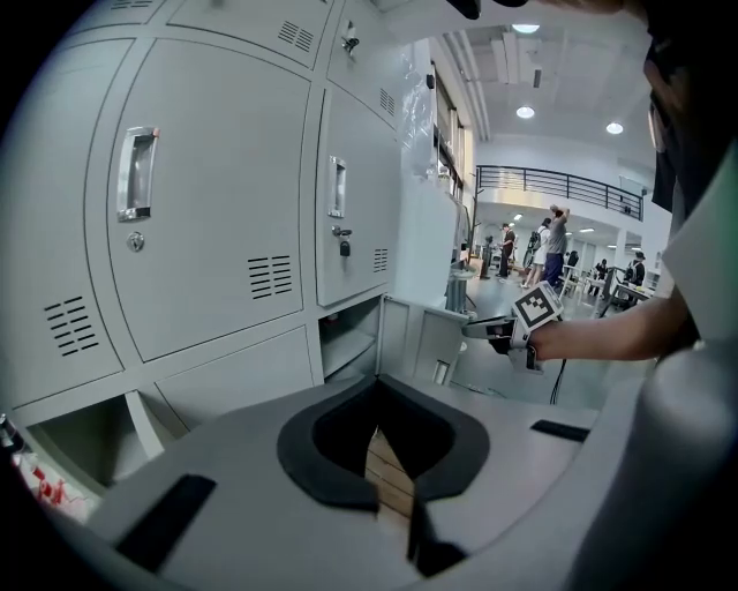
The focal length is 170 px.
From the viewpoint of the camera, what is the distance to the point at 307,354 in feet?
1.11

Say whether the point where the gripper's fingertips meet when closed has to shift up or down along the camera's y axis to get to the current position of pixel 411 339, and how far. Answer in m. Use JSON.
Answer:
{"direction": "down", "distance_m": 0.099}

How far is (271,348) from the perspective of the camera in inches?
10.63

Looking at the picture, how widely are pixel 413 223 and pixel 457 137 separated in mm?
4786

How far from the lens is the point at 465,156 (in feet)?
12.30

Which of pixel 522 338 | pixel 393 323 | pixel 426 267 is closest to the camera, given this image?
pixel 522 338

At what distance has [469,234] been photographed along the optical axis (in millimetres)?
2211

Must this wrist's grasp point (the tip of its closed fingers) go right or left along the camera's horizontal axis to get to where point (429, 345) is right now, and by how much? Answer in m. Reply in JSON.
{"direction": "right", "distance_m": 0.166}

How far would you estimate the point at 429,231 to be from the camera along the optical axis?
0.60m

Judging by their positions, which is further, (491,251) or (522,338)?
(491,251)

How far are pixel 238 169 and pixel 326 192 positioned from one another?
145 mm

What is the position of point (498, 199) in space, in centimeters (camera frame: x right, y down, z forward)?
(383.8, -279.2, 421.5)

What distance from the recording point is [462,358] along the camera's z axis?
46.56 inches

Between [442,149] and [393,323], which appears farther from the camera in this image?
[442,149]

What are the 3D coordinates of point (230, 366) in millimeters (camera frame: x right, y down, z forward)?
(-217, 115, 214)

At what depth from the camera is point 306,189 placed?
0.26 m

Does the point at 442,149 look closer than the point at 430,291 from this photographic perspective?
No

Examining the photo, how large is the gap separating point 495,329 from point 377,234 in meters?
0.34

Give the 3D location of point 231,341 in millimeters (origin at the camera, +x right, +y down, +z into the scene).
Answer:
(-206, 73, 212)

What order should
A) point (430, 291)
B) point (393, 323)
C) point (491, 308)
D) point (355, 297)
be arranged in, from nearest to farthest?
point (355, 297) < point (393, 323) < point (430, 291) < point (491, 308)

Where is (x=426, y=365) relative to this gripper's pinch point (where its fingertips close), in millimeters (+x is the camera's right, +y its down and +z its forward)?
(166, 180, 406)

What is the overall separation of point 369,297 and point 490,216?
225.79 inches

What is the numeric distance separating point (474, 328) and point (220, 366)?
46.9cm

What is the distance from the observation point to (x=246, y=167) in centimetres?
17.5

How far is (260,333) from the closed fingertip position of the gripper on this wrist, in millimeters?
233

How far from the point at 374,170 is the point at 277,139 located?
231 mm

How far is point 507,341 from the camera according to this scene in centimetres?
30.2
